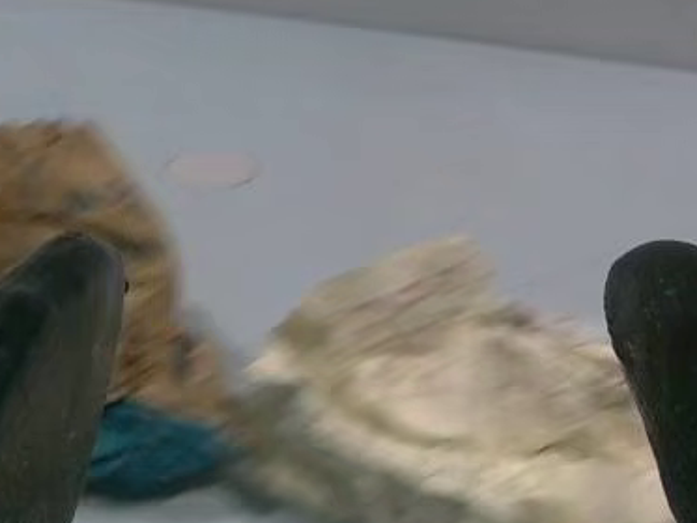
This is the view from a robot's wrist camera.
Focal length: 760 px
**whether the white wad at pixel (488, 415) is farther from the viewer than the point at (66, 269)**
Yes.

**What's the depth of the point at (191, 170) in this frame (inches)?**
15.7 inches.

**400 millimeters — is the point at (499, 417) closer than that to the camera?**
Yes.

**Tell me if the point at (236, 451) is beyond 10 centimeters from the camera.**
Yes.

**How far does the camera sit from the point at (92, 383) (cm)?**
9.0 centimeters.

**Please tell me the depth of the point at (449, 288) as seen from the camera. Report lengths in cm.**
23.5 centimeters.

